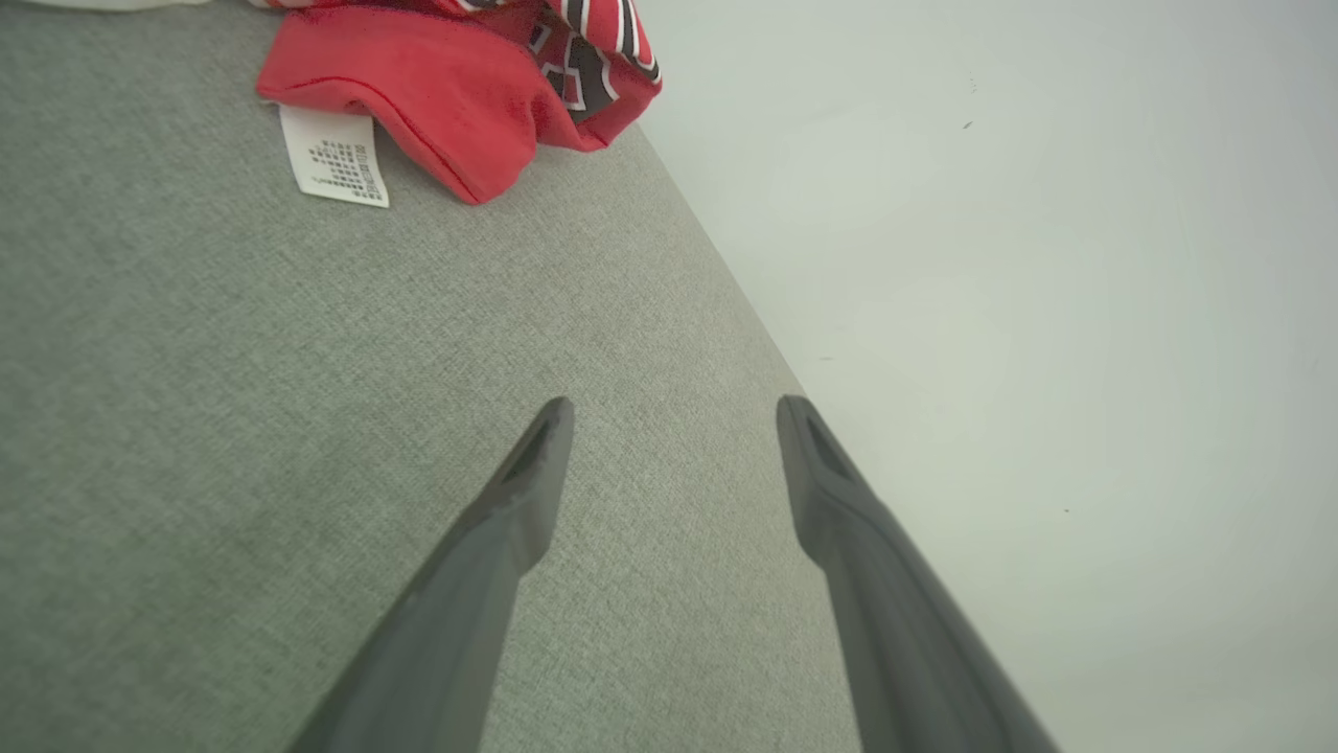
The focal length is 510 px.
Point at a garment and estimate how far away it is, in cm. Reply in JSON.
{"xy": [470, 72], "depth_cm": 16.8}
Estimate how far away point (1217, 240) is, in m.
0.508
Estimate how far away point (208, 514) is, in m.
0.112
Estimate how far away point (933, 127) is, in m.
0.513
